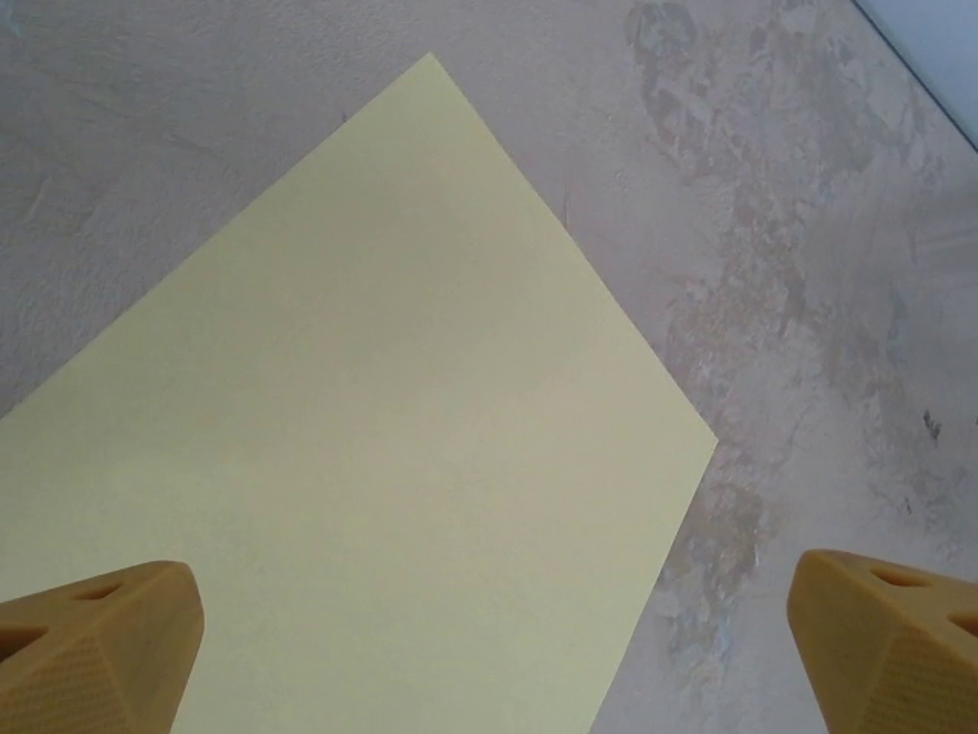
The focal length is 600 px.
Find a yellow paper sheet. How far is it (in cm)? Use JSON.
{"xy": [419, 459], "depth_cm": 17.6}
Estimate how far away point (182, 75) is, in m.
0.146
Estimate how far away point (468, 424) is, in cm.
18.7
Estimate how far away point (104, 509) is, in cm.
12.9
